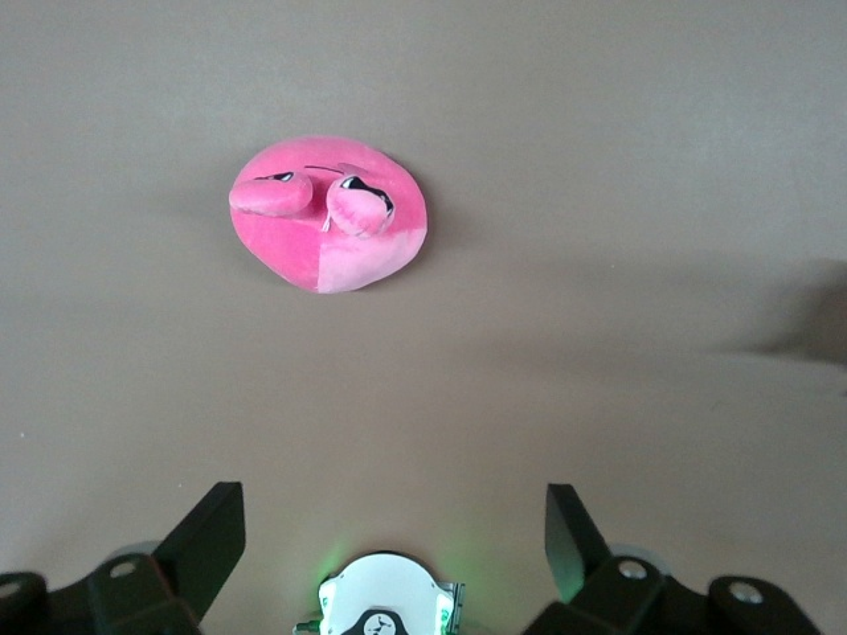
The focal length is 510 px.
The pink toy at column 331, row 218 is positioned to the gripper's left.
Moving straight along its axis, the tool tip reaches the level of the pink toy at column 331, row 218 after 27 cm.
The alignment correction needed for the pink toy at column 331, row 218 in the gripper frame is 7 cm left and 12 cm up.
